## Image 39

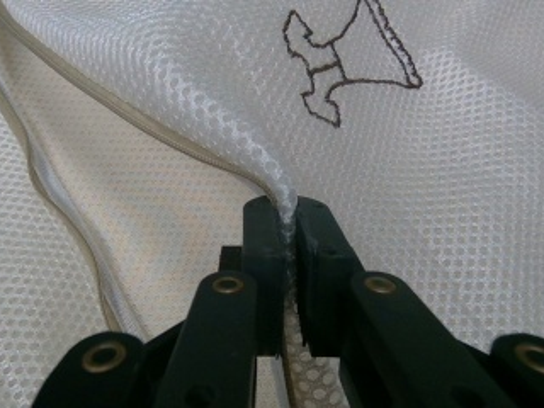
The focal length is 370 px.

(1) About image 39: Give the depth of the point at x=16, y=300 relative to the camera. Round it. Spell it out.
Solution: thirteen centimetres
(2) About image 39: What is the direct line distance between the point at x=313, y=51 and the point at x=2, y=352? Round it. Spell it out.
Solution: eighteen centimetres
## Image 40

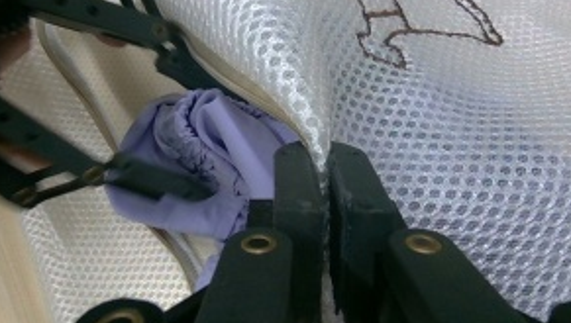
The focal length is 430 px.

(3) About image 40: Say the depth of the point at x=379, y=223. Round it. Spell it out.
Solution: eight centimetres
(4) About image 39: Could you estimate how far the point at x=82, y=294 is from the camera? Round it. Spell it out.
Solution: fourteen centimetres
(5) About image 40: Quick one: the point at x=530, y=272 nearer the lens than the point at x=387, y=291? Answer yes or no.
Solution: no
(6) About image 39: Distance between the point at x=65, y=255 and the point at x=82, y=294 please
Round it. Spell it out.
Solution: two centimetres
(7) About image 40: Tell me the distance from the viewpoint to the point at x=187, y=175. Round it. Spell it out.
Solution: sixteen centimetres
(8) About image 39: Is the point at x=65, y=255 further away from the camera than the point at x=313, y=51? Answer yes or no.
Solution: no
